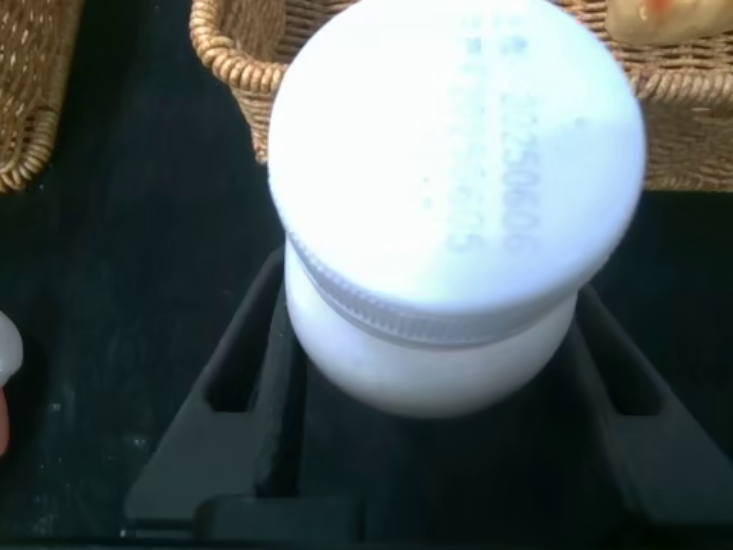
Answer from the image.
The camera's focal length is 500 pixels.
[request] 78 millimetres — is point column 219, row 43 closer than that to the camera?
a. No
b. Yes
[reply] a
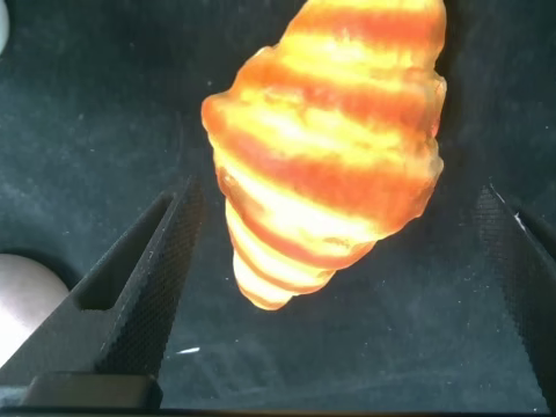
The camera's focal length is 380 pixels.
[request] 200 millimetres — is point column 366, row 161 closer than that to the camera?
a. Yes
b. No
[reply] a
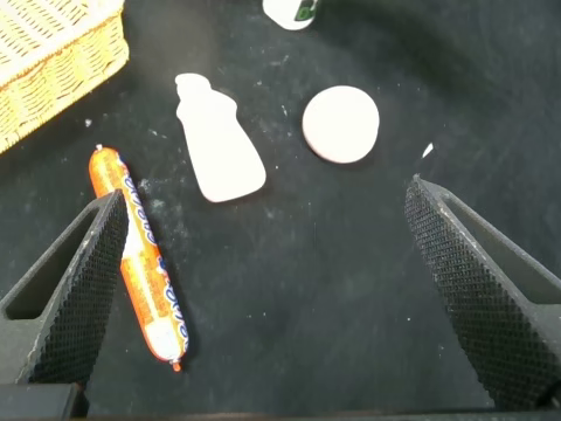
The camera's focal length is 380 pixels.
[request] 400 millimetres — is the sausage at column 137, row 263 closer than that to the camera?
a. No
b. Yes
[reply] b
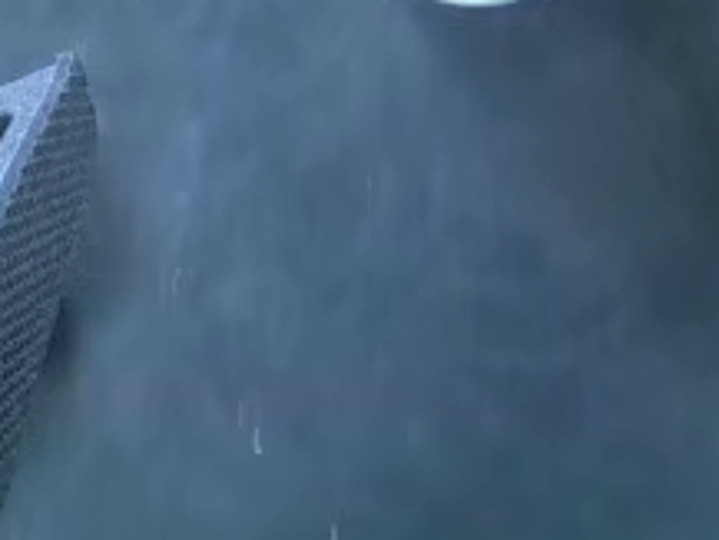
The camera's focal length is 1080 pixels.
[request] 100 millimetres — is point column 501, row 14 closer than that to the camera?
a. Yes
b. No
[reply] b
